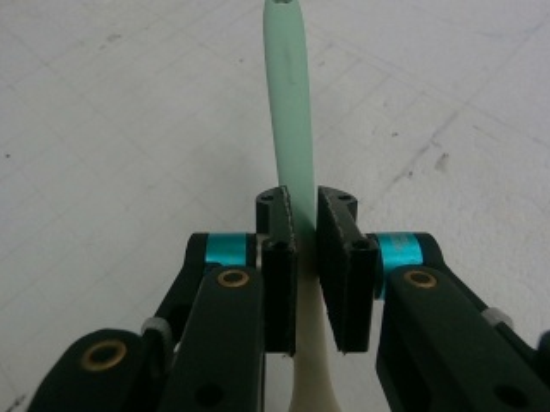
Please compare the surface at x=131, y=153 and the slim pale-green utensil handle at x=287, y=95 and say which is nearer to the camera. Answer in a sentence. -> The nearer to the camera, of the surface at x=131, y=153 and the slim pale-green utensil handle at x=287, y=95, is the slim pale-green utensil handle at x=287, y=95.
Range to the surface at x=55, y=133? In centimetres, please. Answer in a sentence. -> The surface at x=55, y=133 sits 18.6 centimetres from the camera.
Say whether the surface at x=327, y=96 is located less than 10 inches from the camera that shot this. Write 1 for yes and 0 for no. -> 1
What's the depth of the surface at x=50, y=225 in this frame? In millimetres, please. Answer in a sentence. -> The camera sees the surface at x=50, y=225 at a depth of 160 millimetres.
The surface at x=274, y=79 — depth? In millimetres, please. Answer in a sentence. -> The z-distance from the camera to the surface at x=274, y=79 is 115 millimetres.
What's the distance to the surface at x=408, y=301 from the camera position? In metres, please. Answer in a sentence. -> The range from the camera to the surface at x=408, y=301 is 0.065 metres.
